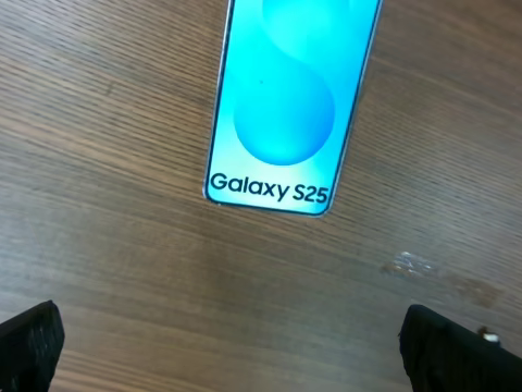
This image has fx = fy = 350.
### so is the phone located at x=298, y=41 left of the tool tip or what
no

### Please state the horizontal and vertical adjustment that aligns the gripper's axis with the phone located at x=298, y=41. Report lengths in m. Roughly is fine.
It's 0.03 m right and 0.06 m up in the gripper's frame.

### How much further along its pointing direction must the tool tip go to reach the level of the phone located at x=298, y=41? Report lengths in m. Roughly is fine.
Roughly 0.11 m ahead of the tips.

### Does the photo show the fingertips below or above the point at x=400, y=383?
In the photo, the fingertips are above the point at x=400, y=383.

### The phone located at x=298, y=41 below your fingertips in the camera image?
No.

